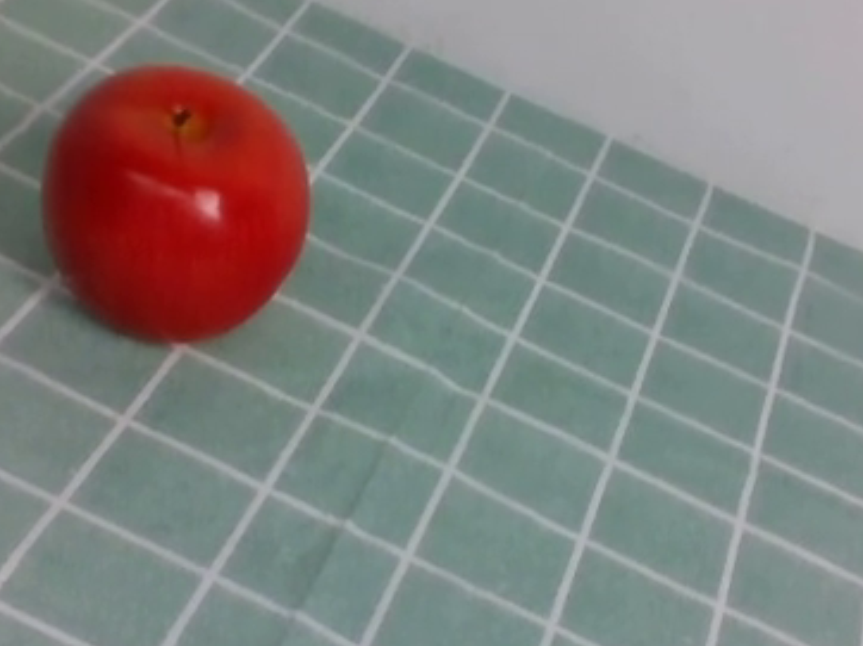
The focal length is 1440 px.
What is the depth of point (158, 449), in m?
0.431
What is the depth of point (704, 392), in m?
0.530
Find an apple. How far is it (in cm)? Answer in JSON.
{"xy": [177, 194], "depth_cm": 41.7}
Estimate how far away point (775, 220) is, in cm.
62.3
